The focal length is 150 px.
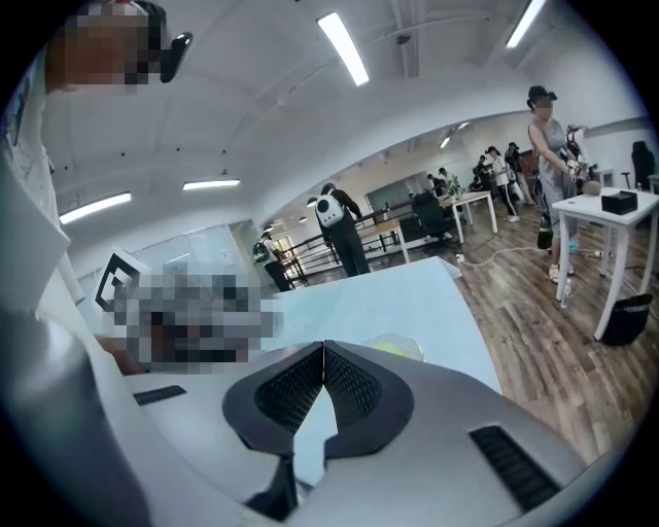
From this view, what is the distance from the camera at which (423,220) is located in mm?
2481

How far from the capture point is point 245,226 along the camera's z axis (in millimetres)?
4640

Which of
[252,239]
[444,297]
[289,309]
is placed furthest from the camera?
[252,239]

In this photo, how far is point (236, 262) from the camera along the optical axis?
151.16 inches

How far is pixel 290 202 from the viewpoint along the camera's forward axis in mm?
3945

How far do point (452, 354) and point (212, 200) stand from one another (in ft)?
16.574

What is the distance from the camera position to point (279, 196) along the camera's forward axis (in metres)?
3.952

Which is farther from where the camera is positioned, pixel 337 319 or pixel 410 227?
pixel 410 227

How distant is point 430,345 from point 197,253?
4.303m

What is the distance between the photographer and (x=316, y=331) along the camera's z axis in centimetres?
52.4

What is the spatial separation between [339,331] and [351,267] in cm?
193.2

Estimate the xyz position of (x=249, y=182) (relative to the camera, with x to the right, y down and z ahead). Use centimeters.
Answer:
(-234.7, -249.1, 413.2)

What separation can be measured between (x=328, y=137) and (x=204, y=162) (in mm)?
2847

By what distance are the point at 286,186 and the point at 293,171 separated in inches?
17.68

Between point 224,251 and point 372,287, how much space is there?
163.28 inches

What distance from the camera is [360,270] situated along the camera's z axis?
233.6 cm

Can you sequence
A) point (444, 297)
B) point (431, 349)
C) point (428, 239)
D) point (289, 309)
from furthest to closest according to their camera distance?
1. point (428, 239)
2. point (289, 309)
3. point (444, 297)
4. point (431, 349)

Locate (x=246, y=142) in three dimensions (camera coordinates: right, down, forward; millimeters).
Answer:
(-1831, -2783, 2778)

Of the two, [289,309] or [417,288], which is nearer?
[417,288]

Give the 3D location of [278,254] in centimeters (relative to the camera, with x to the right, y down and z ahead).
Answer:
(-111.8, -22.9, 349.0)

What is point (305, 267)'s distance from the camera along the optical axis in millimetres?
4895

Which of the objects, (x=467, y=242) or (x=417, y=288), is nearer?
(x=417, y=288)

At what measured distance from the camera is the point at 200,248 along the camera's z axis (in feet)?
10.238
